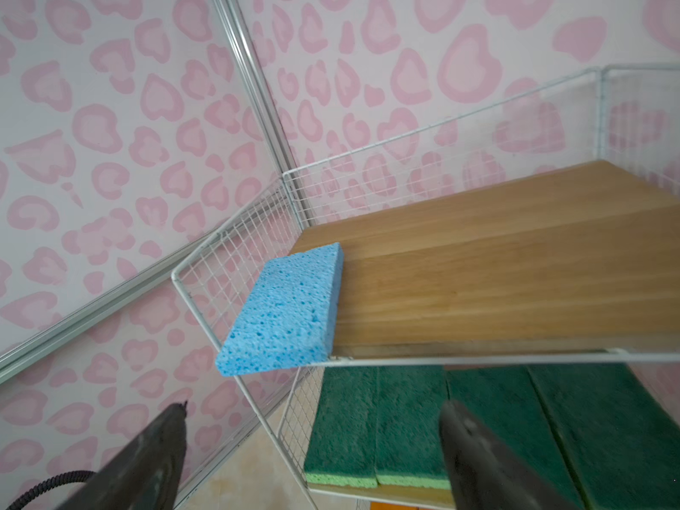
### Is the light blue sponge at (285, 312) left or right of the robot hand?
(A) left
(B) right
(A)

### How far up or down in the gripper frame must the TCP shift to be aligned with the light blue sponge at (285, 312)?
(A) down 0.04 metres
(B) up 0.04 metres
(A)

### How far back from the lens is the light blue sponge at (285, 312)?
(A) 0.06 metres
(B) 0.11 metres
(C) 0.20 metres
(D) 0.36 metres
(C)

